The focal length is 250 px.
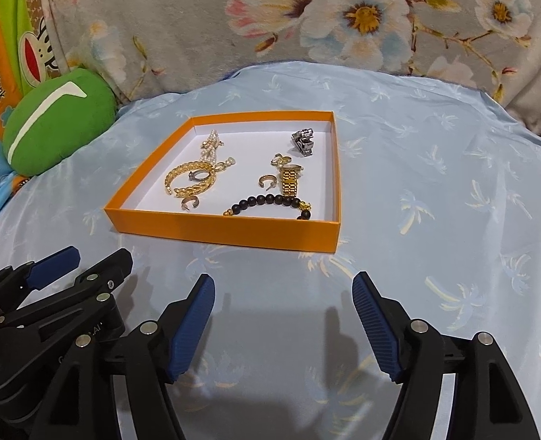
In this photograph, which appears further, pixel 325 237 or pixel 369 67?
pixel 369 67

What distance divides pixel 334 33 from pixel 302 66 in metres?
0.09

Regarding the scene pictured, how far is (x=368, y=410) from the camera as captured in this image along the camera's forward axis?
0.09 metres

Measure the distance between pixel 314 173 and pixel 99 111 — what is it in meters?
0.55

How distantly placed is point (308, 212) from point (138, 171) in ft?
0.61

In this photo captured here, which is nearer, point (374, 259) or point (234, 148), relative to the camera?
point (374, 259)

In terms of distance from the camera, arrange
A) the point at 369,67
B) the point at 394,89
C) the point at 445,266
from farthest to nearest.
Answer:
1. the point at 369,67
2. the point at 394,89
3. the point at 445,266

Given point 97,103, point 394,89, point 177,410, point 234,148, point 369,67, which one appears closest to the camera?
point 177,410

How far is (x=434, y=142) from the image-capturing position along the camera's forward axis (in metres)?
0.26

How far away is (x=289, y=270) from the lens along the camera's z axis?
0.548 feet

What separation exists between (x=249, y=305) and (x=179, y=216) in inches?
3.25

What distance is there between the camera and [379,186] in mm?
222

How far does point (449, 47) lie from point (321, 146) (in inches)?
14.91

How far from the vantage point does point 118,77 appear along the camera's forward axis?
45.4 cm

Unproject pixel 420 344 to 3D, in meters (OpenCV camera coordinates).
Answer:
(0.047, 0.040, 0.060)

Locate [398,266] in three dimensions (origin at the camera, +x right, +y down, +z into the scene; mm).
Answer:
(91, 34, 157)

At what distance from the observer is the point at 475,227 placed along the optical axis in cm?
16.4

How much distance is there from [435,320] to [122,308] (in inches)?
8.59

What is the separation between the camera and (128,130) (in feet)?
1.28

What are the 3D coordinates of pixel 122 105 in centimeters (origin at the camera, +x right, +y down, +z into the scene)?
(-40.4, -30.4, 52.3)

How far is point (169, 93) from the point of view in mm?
484

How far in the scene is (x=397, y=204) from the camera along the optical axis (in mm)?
201
